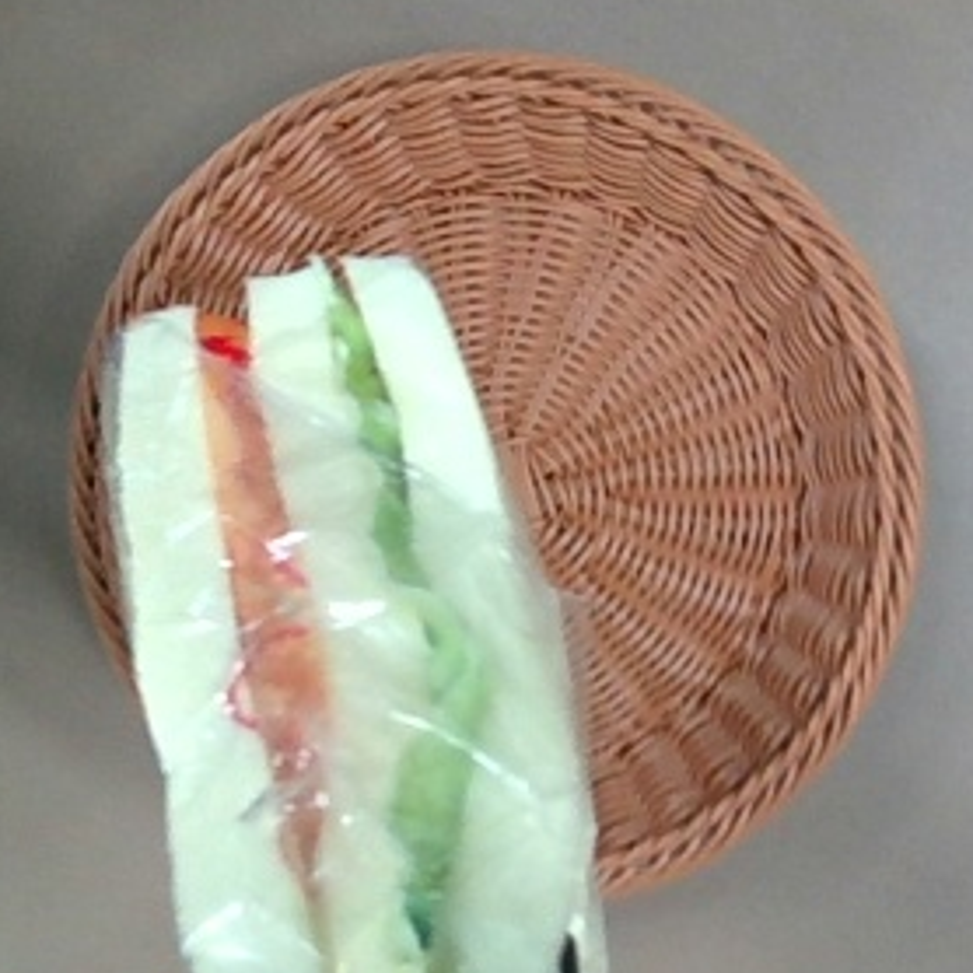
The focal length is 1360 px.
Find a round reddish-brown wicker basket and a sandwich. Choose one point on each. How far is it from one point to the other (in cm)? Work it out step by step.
Round reddish-brown wicker basket: pixel (677, 341), depth ≈ 48.8 cm
Sandwich: pixel (344, 617), depth ≈ 12.9 cm
Offset in the image plane ≈ 10.0 cm
Depth offset = 48.8 - 12.9 = 35.9 cm
Straight-line distance = sqrt(offset in the image plane^2 + depth offset^2) = sqrt(10.0^2 + 35.9^2) = 37.3 cm
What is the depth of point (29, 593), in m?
0.544
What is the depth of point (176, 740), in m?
0.124
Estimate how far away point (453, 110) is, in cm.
45.3
